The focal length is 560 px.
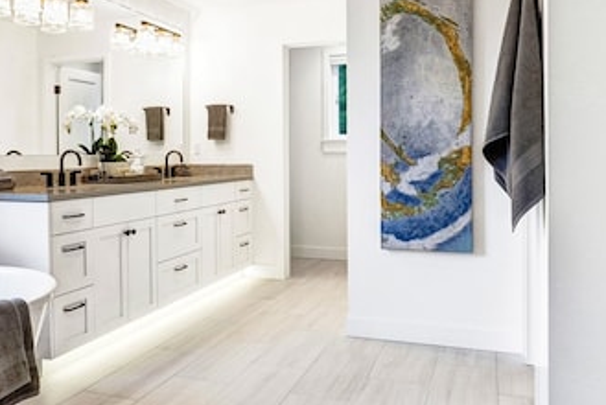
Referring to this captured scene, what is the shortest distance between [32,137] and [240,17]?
87.4 inches

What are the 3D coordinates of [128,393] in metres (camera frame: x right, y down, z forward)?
(-0.81, 0.87, 2.63)

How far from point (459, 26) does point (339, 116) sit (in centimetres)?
267

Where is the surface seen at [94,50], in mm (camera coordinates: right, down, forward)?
(-1503, -1098, 3862)

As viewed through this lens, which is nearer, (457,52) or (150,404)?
(150,404)

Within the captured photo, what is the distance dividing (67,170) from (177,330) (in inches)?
50.7

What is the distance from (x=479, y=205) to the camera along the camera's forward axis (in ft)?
10.4

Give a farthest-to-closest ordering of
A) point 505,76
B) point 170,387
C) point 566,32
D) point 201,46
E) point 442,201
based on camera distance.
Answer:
point 201,46, point 442,201, point 170,387, point 505,76, point 566,32

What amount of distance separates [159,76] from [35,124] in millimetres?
1377

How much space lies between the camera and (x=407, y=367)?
298 centimetres

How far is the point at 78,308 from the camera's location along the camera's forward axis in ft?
9.47

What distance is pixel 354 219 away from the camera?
338 cm

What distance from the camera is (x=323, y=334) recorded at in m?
3.48

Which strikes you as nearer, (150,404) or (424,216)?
(150,404)

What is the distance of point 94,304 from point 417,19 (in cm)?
238

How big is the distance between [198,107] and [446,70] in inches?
101

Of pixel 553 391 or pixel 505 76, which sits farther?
pixel 505 76

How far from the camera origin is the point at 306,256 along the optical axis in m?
5.93

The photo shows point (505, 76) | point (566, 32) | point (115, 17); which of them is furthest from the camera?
point (115, 17)

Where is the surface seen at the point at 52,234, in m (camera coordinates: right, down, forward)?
(-1.22, 0.15, 2.68)

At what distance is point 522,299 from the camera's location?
310 centimetres

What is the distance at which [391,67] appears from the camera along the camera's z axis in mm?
3192

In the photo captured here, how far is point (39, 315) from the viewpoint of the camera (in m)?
2.14
